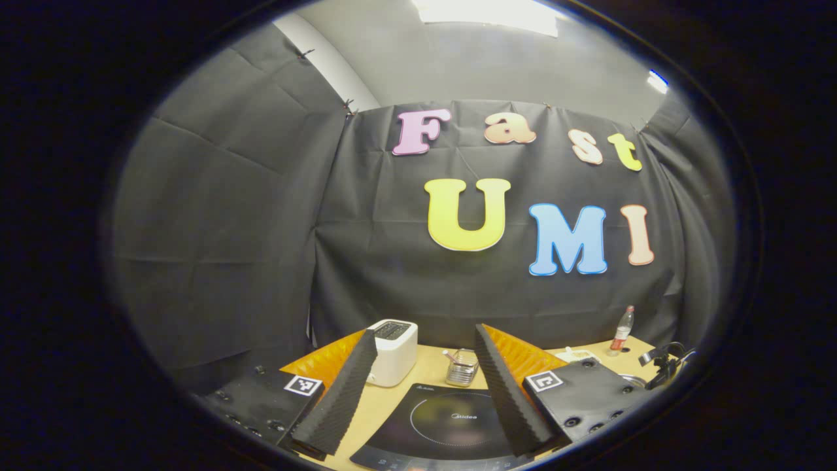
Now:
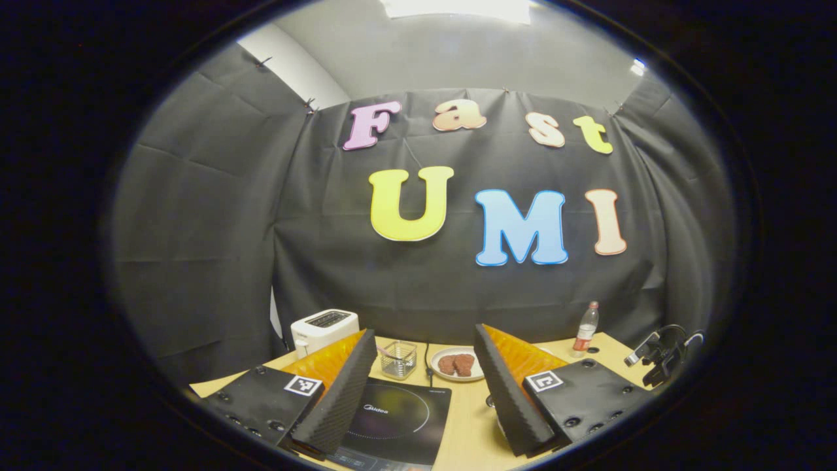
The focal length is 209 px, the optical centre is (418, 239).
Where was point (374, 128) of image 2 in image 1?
[425, 135]
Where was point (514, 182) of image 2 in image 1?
[562, 196]
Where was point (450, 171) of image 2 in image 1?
[507, 184]
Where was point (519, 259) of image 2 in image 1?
[567, 269]
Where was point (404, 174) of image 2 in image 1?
[462, 184]
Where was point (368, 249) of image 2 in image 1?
[423, 258]
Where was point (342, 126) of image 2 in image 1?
[388, 130]
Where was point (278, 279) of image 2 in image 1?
[317, 286]
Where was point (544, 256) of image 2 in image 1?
[587, 266]
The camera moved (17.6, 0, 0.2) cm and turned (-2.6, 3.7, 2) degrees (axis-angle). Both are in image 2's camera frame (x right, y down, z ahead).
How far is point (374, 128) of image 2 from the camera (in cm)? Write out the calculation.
Same point in image 1: (425, 135)
Lens distortion: too large to triangulate
Depth ≈ 93.8 cm
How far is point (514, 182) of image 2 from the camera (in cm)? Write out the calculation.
Same point in image 1: (562, 196)
Lens distortion: too large to triangulate
Depth ≈ 75.1 cm
